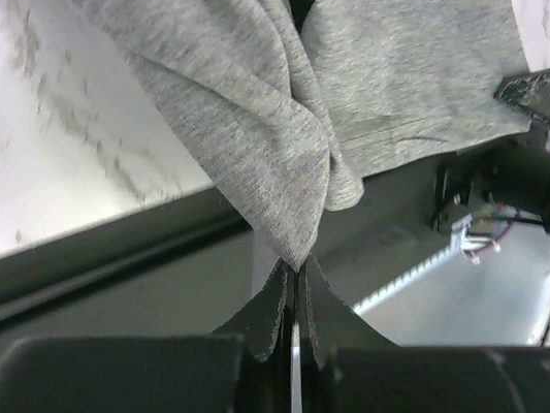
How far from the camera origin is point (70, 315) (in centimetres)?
20.6

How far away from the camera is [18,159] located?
6.79 inches

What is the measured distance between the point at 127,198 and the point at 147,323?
0.248 ft

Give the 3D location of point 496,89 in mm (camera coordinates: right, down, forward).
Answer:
(124, -66, 219)

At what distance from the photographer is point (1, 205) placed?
175mm

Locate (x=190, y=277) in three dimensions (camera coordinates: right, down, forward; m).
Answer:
(-0.049, 0.041, 0.238)

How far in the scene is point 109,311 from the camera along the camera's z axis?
0.217 meters

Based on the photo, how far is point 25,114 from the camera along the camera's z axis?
168mm

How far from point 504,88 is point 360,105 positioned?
0.261 feet

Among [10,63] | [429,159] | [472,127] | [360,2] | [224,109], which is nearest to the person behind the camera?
[224,109]

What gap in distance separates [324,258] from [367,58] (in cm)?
15.1

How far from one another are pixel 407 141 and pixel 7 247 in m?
0.211

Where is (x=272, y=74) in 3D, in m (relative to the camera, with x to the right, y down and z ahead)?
(-0.001, -0.046, 0.142)

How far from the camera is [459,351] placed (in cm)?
3.2

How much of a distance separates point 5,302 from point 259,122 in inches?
5.82

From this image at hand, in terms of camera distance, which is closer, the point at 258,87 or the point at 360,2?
the point at 258,87

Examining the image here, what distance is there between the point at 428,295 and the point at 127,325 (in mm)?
318

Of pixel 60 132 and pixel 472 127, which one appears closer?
pixel 60 132

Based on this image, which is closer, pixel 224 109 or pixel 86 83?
pixel 224 109

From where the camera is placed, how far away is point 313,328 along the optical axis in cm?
8.2

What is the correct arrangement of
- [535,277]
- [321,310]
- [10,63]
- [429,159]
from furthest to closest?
[535,277]
[429,159]
[10,63]
[321,310]

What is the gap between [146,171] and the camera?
0.205m

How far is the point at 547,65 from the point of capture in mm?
409
